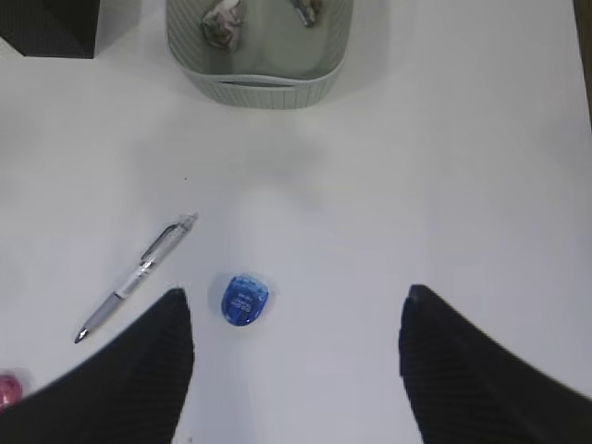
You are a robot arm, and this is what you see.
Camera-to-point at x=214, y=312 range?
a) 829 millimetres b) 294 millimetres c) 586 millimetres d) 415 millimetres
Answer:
d
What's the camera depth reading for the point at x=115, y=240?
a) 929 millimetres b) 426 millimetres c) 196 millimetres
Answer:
b
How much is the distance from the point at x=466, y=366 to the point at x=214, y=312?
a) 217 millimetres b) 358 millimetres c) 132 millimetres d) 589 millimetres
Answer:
b
